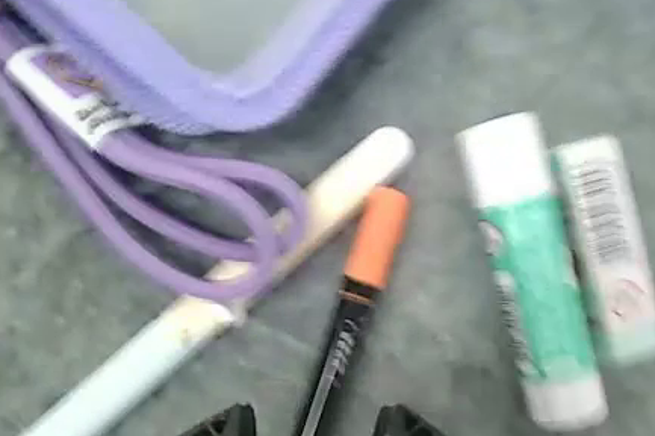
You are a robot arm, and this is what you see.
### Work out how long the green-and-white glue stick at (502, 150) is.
8.4 centimeters.

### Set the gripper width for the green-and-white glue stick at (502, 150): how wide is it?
Just about 1.9 centimeters.

